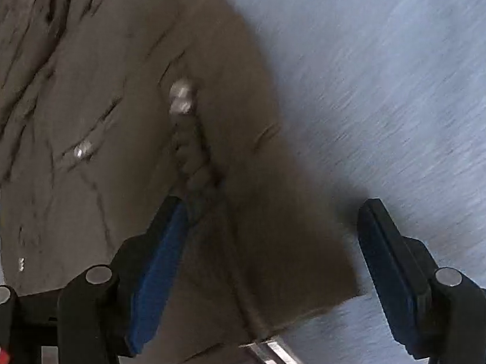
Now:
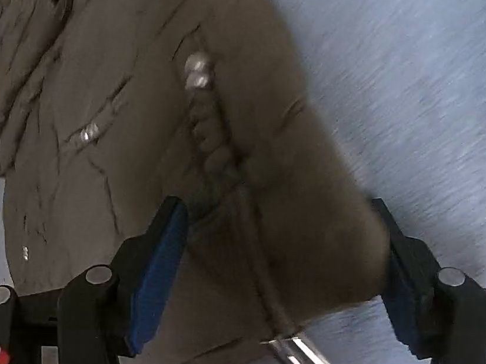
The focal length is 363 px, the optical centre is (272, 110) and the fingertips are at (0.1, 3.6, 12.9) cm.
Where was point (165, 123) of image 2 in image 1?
[154, 141]
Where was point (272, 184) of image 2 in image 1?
[247, 204]
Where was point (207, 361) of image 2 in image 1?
out of view
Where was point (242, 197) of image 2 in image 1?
[221, 214]
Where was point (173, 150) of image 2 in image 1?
[161, 166]
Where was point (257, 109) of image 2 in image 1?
[233, 134]
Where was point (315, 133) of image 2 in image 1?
[286, 156]
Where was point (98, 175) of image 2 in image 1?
[91, 191]
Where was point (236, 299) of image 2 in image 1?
[218, 305]
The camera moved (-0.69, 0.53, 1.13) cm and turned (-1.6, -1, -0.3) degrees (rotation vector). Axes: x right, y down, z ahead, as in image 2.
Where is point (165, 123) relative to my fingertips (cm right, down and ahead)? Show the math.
In image 1: (154, 141)
Lens distortion: small
Corrected for the turn = (154, 141) rotated by (1.6, 1, 0.3) degrees = (161, 130)
Parallax in y = 130 - 123 = 7 px, too small to triangulate
Depth ≈ 16.0 cm
Right of the camera ≈ -4.9 cm
Down from the camera ≈ 0.6 cm
Offset = (right, down, depth) - fingertips = (-4.9, 0.6, 16.0) - (0.1, 3.6, 12.9) = (-5.0, -3.0, 3.1) cm
Between the fingers? no
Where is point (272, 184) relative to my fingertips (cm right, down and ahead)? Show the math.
In image 1: (247, 204)
Lens distortion: small
Corrected for the turn = (247, 204) rotated by (1.6, 1, 0.3) degrees = (253, 193)
Parallax in x = 253 - 272 = -19 px
Pixels from centre = 253 - 272 = -19 px
Depth = (focal length · move right - pixels from centre · move ahead) / parallax = (363 · (-0.69) - (-19) · 1.13) / (-19) = (-250.47 - (-21.47)) / (-19) = -229 / (-19) = 12.1 cm
Right of the camera = (x - centre x) · depth / focal length = (272 - 272) · 12.1 / 363 = 0.0 cm
Down from the camera = (y - centre y) · depth / focal length = (184 - 110) · 12.1 / 363 = 2.5 cm
Offset = (right, down, depth) - fingertips = (0.0, 2.5, 12.1) - (0.1, 3.6, 12.9) = (-0.1, -1.1, -0.8) cm
Between the fingers? maybe
